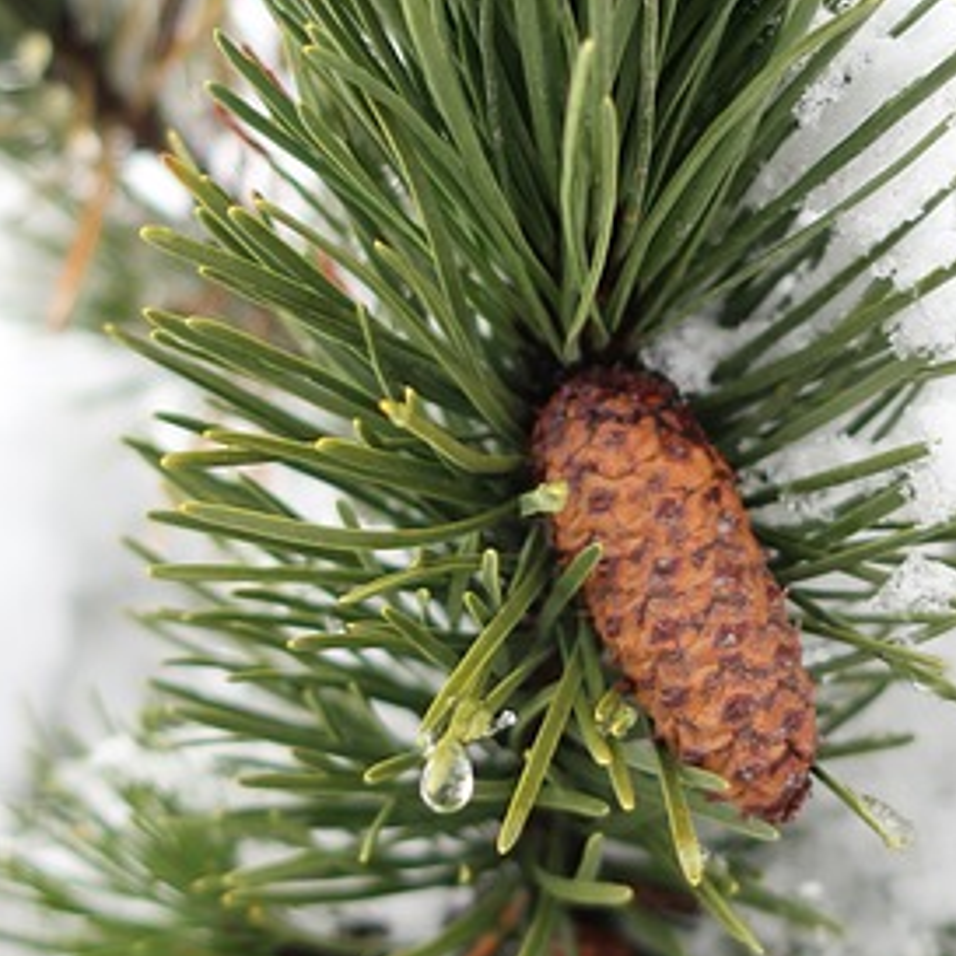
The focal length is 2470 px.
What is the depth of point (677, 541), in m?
0.21
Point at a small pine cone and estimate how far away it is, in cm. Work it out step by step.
Pixel: (681, 583)
Opposite edges: (583, 372), (786, 821)
Span in the image = sqrt((786 - 583)**2 + (821 - 372)**2) = 493 px
Physical span ~ 4.3 cm
Depth = focal length * physical span / span in the image = 2470 * 4.3 / 493 = 21.5 cm
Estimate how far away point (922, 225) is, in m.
0.23
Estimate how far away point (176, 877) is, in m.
0.29
